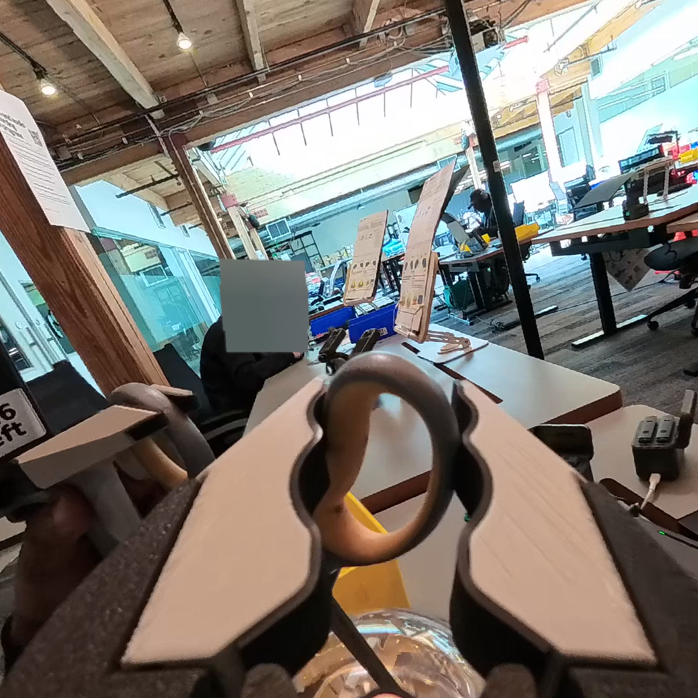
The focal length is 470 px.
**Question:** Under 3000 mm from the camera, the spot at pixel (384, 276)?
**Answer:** No

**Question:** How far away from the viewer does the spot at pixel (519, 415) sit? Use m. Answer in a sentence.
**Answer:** The spot at pixel (519, 415) has a depth from the camera of 0.795 m.

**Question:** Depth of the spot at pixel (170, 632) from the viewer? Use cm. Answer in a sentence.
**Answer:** Along the camera's viewing axis, the spot at pixel (170, 632) is 6.3 cm out.

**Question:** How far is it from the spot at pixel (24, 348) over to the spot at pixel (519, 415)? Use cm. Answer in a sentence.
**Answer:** As the crow flies, the spot at pixel (24, 348) to the spot at pixel (519, 415) is 516.0 cm.

